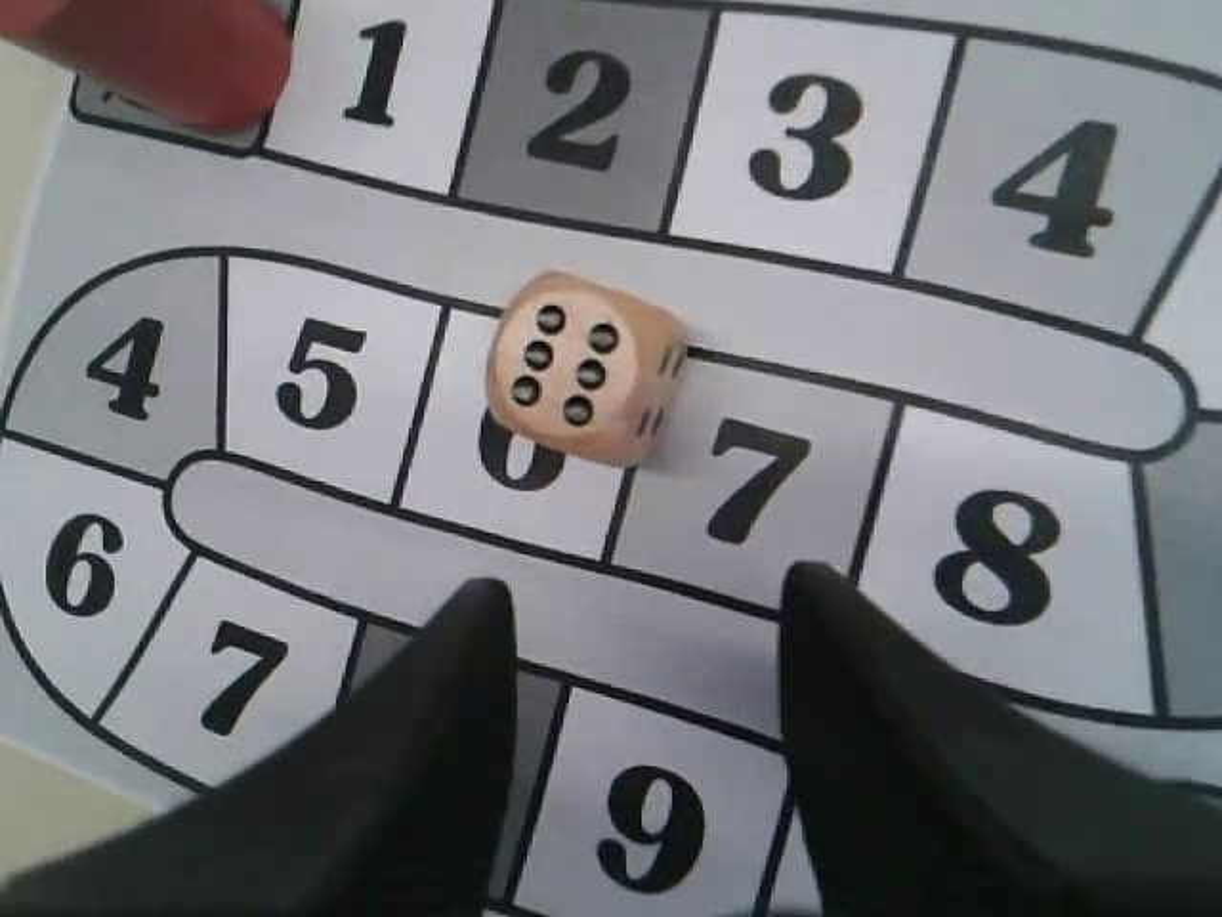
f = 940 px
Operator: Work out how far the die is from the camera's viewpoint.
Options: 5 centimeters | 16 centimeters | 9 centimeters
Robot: 16 centimeters
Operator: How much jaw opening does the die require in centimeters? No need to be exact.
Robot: 3 centimeters.
